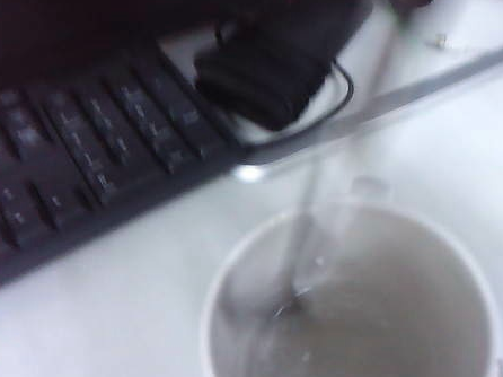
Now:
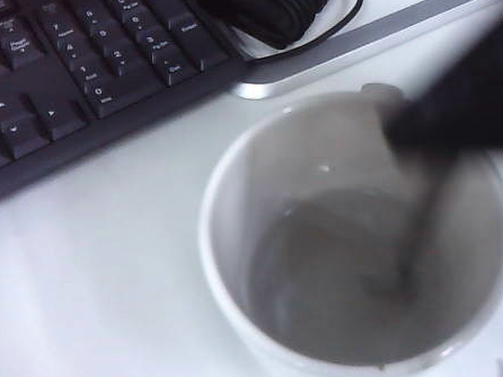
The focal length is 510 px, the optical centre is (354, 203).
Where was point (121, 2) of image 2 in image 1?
[125, 93]
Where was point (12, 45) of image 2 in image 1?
[21, 135]
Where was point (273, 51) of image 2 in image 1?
[269, 134]
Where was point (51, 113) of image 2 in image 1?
[57, 203]
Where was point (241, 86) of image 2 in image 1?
[240, 168]
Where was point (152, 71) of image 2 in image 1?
[154, 159]
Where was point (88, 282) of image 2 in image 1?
[86, 368]
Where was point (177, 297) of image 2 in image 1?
out of view
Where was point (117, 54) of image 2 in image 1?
[121, 144]
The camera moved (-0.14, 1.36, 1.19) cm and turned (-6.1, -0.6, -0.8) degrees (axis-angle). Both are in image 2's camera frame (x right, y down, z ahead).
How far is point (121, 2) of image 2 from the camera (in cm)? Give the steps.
Match in image 1: (125, 93)
Lens distortion: small
Corrected for the turn = (125, 93) rotated by (6.1, 0.6, 0.8) degrees = (127, 32)
Parallax in y = 32 − 2 = 30 px
Pixels from centre = 32 − 203 = -171 px
Depth = (focal length × move down − pixels from centre × move ahead) ÷ parallax = (510 × 1.36 − (-171) × 1.19) ÷ 30 = (693.6 − (-203.49)) ÷ 30 = 897.09 ÷ 30 = 29.9 cm
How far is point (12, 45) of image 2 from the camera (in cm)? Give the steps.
Match in image 1: (21, 135)
Lens distortion: small
Corrected for the turn = (21, 135) rotated by (6.1, 0.6, 0.8) degrees = (23, 75)
Parallax in y = 75 − 45 = 30 px
Pixels from centre = 75 − 203 = -128 px
Depth = (focal length × move down − pixels from centre × move ahead) ÷ parallax = (510 × 1.36 − (-128) × 1.19) ÷ 30 = (693.6 − (-152.32)) ÷ 30 = 845.92 ÷ 30 = 28.2 cm
